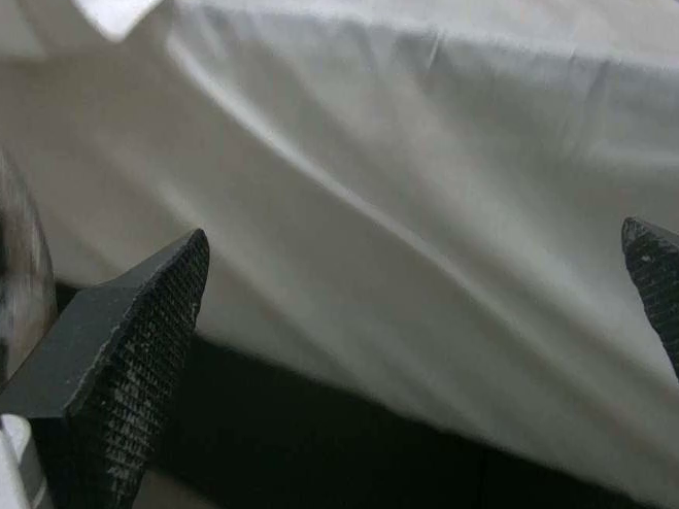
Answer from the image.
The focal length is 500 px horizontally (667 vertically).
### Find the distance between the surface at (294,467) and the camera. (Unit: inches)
19.5 inches

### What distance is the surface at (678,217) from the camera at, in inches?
10.1 inches

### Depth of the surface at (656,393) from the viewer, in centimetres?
27.9 centimetres

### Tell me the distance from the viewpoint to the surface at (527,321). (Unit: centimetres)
31.1 centimetres

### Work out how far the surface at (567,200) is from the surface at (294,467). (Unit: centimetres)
33.0 centimetres

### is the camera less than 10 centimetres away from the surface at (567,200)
no

